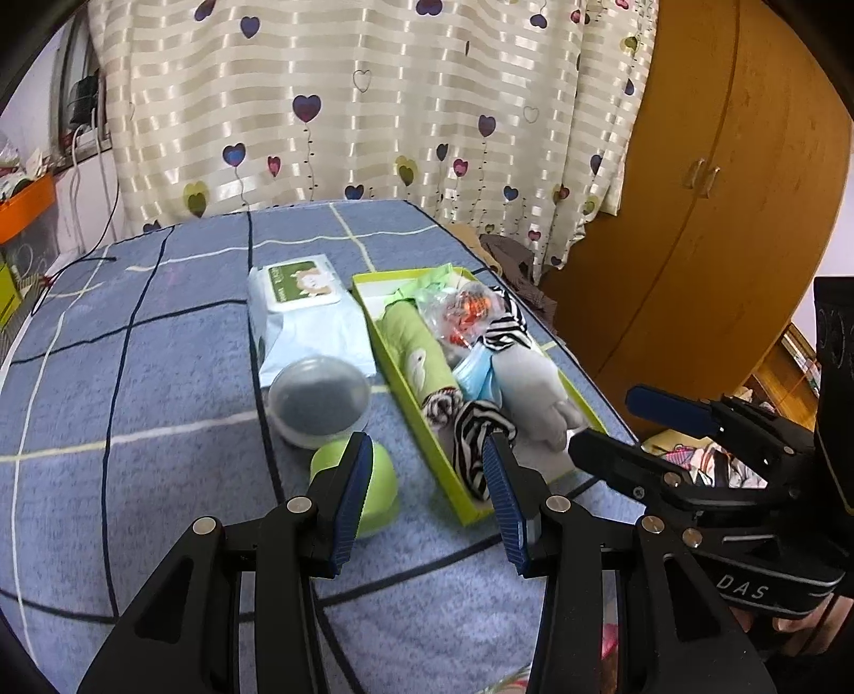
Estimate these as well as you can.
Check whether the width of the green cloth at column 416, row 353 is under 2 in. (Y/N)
Y.

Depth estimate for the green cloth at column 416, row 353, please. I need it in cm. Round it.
26 cm.

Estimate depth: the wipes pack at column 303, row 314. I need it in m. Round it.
0.24 m.

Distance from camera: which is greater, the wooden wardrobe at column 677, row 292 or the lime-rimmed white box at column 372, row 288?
The wooden wardrobe.

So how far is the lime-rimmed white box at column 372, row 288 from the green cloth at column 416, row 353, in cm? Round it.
15 cm.

